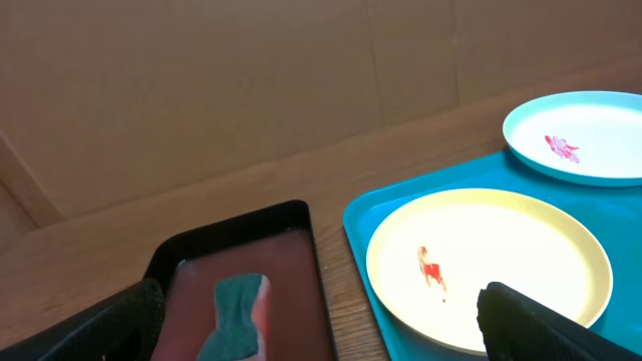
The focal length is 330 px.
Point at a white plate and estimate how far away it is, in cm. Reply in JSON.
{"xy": [496, 236], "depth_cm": 31.2}
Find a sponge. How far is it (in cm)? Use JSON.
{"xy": [237, 340], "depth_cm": 26.1}
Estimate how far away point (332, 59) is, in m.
0.567
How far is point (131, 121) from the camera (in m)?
0.577
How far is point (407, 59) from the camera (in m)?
0.581
